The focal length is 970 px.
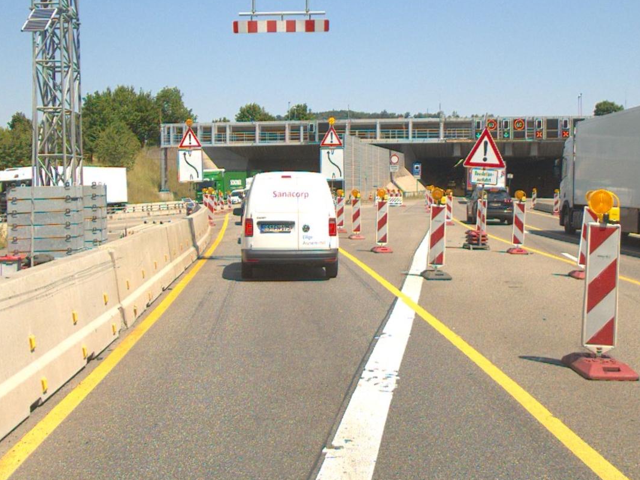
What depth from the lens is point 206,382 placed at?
317 inches

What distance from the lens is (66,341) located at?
8.12 m

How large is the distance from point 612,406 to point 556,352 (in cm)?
175

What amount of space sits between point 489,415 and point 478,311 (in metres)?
5.75

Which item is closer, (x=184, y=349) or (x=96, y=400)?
(x=96, y=400)

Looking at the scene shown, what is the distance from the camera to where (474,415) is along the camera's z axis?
677cm

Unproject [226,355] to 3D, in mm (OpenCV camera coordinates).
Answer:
(-900, 1058, 9378)

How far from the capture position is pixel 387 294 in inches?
571

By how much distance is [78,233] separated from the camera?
60.7 feet

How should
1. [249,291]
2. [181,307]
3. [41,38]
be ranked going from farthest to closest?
[41,38] > [249,291] > [181,307]

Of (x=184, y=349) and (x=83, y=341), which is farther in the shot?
(x=184, y=349)

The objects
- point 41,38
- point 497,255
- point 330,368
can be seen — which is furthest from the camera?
point 497,255

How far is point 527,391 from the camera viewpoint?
751 cm

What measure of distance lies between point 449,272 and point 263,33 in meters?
6.24

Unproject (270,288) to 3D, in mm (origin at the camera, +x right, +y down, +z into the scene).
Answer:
(-785, 735, 15369)

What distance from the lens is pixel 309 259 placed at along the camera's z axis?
644 inches

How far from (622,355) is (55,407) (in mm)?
5089

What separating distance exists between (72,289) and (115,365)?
779mm

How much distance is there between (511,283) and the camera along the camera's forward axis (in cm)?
1643

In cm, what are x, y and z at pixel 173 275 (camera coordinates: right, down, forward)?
(-246, 56, 1631)

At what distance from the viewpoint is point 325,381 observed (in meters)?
7.93

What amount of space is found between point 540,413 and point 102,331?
4546 mm

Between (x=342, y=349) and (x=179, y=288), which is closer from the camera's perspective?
(x=342, y=349)
